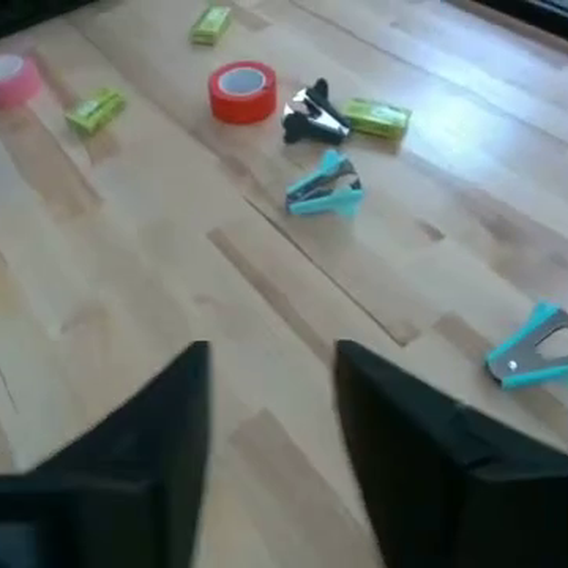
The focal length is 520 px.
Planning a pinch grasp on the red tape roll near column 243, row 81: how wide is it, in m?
The real width of the red tape roll near column 243, row 81 is roughly 0.056 m.
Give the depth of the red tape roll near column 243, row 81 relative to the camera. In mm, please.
From the lens, the red tape roll near column 243, row 81 is about 463 mm away.
